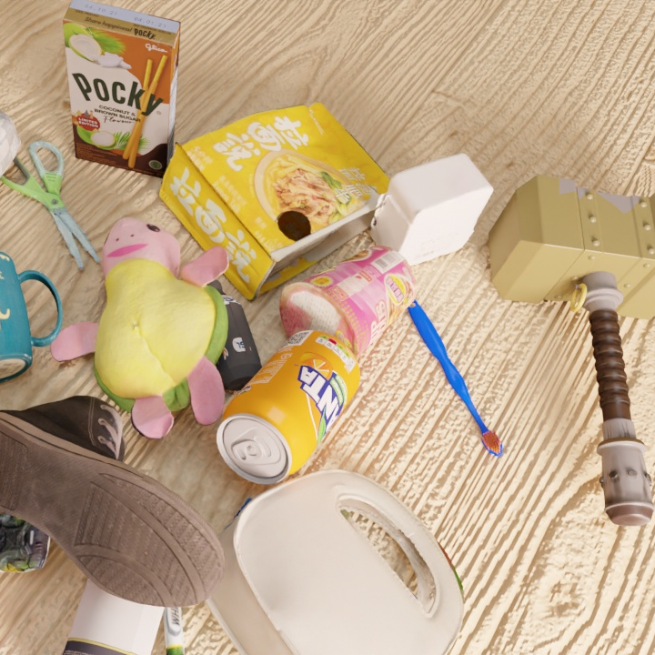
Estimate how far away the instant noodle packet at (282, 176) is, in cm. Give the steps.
Edges: (199, 244), (343, 126)
Physical size ≈ 19.5 cm
Apparent size = √((343 - 199)² + (244 - 126)²) = 186 px
Focal length ≈ 830 px
Distance = focal length × physical size / apparent size = 830 × 19.5 / 186 = 87.0 cm
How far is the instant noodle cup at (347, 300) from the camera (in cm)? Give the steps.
Edges: (286, 335), (413, 277)
Physical size ≈ 13.4 cm
Apparent size = √((413 - 286)² + (335 - 277)²) = 140 px
Distance = focal length × physical size / apparent size = 830 × 13.4 / 140 = 79.4 cm
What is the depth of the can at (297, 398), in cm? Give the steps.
Edges: (349, 347), (231, 470)
Physical size ≈ 14.6 cm
Apparent size = √((349 - 231)² + (470 - 347)²) = 170 px
Distance = focal length × physical size / apparent size = 830 × 14.6 / 170 = 71.3 cm
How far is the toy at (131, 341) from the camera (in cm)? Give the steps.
Edges: (141, 219), (141, 434)
Physical size ≈ 19.6 cm
Apparent size = 434 - 219 = 215 px
Distance = focal length × physical size / apparent size = 830 × 19.6 / 215 = 75.7 cm
